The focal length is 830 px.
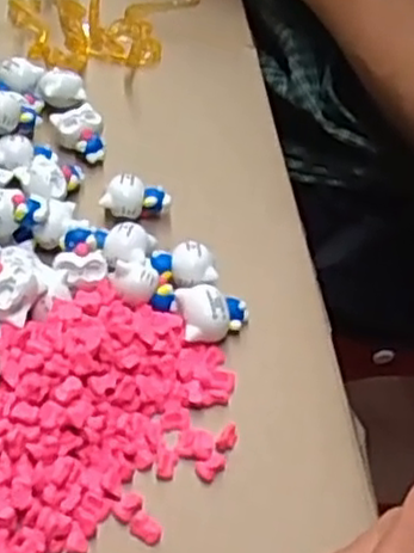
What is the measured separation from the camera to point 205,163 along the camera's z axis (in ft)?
1.496

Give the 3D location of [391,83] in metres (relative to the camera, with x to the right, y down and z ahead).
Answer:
(0.103, -0.108, 0.463)

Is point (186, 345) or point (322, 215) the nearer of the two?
point (186, 345)

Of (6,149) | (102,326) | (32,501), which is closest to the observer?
(32,501)

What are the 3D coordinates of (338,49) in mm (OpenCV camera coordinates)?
(80, -139, 504)

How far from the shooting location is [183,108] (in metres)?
0.490

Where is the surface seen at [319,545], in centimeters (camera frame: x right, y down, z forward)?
(4.3, 10.3, 33.5)

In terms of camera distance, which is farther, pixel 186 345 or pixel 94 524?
pixel 186 345

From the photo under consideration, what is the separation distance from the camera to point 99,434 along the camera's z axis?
0.338 meters

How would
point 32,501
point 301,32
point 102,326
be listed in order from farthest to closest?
point 301,32 > point 102,326 > point 32,501

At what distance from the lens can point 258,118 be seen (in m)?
0.487

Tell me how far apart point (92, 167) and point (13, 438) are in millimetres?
171

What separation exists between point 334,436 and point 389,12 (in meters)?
0.243

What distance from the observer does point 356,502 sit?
34.9 centimetres

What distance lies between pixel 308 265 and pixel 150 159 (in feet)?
0.345

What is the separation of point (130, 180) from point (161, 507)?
158mm

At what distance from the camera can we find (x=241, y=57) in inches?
20.27

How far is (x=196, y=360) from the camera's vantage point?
0.370 m

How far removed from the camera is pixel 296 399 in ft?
1.226

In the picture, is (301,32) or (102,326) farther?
(301,32)

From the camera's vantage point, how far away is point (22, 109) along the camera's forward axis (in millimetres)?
422

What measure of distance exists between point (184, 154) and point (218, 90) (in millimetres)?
65

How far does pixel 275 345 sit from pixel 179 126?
157 millimetres
